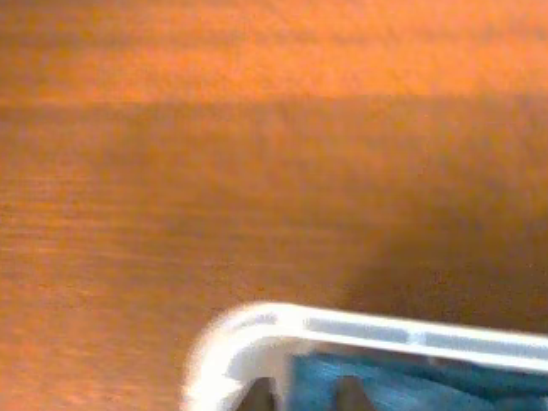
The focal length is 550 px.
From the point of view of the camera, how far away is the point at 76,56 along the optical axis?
0.383 m

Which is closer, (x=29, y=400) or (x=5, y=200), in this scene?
(x=29, y=400)

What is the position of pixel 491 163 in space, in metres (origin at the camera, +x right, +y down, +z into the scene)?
(0.128, -0.025, 0.314)

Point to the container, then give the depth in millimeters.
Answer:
(479, 347), 298 millimeters

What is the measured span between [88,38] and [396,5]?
20.8cm

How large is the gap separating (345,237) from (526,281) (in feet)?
0.345

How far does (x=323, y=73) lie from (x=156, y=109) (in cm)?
11.1

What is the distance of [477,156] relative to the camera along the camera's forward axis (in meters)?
0.316

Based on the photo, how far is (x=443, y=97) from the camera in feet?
1.070

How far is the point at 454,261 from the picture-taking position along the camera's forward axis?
0.309 meters

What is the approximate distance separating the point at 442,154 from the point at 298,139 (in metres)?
0.088

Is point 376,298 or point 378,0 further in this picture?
point 378,0

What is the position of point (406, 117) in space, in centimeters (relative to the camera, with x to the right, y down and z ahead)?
(8.1, -5.3, 32.9)

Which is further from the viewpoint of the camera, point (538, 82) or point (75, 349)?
point (75, 349)

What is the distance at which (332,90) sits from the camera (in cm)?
34.2

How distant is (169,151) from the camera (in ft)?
1.173

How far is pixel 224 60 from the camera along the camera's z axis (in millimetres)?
360

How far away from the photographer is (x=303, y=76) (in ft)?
1.140
